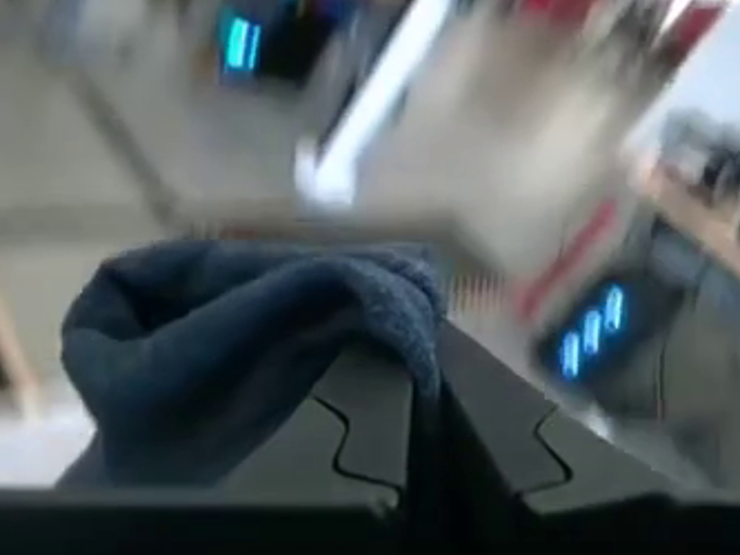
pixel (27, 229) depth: 1.96 metres
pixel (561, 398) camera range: 2.86 metres
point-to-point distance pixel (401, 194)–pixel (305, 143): 0.50 metres
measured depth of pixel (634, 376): 3.26 metres
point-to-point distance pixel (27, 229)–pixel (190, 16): 2.08 metres
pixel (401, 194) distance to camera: 3.34 metres
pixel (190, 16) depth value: 3.64 metres
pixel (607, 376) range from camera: 2.92 metres
